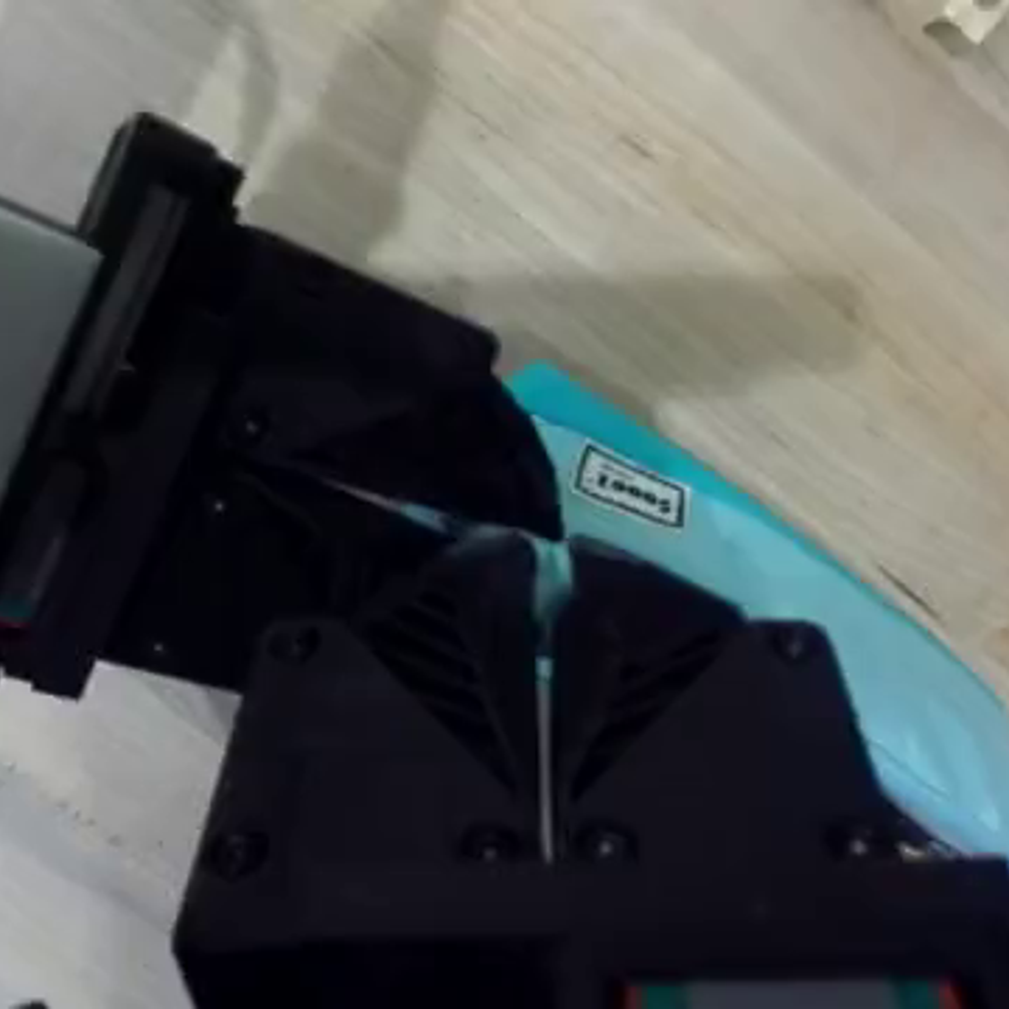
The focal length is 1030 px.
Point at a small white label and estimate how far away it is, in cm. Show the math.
Position in the image: (615, 480)
Endpoints: (580, 465), (684, 514)
Apparent size = √((684 − 580)² + (514 − 465)²) = 115 px
Physical size ≈ 3.2 cm
Distance = focal length × physical size / apparent size = 1030 × 3.2 / 115 = 28.7 cm
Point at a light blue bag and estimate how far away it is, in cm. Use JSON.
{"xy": [962, 774], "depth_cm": 28.8}
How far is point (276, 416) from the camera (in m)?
0.192
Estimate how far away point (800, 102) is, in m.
0.330
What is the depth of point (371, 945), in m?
0.098
